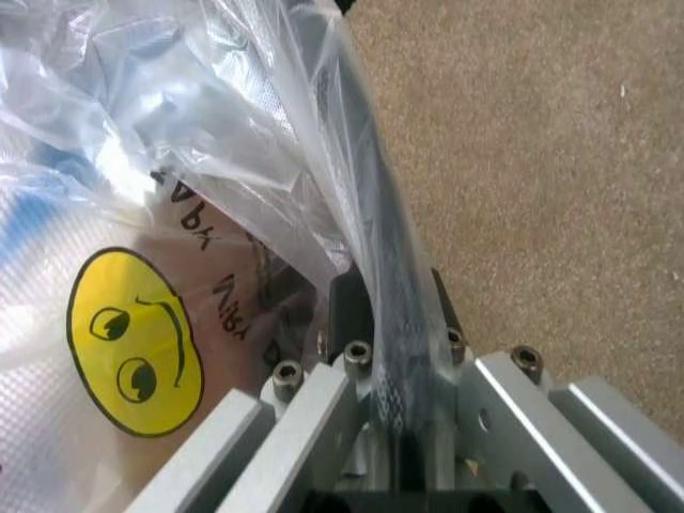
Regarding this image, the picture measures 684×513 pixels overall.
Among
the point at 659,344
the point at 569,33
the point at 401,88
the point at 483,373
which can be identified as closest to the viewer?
the point at 483,373

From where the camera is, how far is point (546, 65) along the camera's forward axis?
0.342m

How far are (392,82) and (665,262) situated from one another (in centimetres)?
29.9

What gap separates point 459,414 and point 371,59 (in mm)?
420

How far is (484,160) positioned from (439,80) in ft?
0.299

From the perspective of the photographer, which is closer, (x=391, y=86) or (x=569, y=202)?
(x=569, y=202)

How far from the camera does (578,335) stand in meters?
0.307

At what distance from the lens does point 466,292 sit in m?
0.361

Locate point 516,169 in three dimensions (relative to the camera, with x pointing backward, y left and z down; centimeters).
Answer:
(-34.7, -18.0, -6.9)

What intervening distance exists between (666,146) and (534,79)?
0.117m

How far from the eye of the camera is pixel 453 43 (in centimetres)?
39.2

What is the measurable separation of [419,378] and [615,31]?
373mm

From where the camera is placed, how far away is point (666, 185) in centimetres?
28.7

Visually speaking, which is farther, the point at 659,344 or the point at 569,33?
the point at 569,33

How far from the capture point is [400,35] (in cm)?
42.8

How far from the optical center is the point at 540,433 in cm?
6.4

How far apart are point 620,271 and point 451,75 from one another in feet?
0.729

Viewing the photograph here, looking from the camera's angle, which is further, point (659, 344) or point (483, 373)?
point (659, 344)

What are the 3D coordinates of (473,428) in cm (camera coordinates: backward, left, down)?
(-8.4, -3.3, 3.1)

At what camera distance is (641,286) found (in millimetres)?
289

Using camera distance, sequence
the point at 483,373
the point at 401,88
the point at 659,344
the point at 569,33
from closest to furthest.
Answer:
the point at 483,373, the point at 659,344, the point at 569,33, the point at 401,88

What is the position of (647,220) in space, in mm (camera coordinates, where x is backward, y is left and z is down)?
(-291, -262, -25)

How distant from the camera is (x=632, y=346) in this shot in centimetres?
28.8
